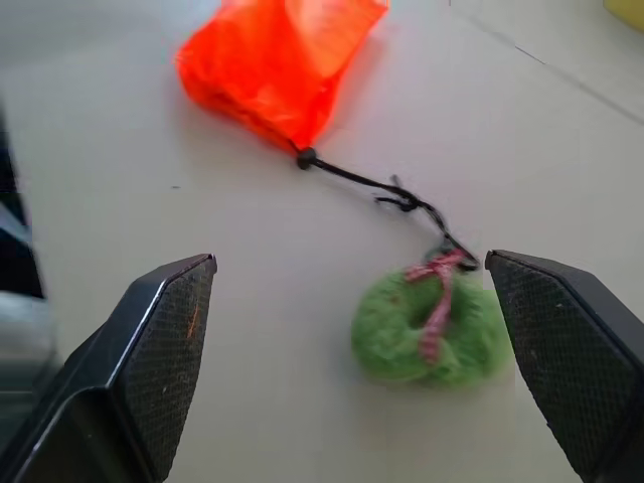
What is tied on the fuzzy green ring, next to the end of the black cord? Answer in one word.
Ribbon
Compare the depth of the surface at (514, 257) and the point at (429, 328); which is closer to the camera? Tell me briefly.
the surface at (514, 257)
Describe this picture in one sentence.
Two black gripper fingers are over a pale surface that holds a bright orange pouch with a black drawstring and a fuzzy green ring with a red and white ribbon bow.
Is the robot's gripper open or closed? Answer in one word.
Open
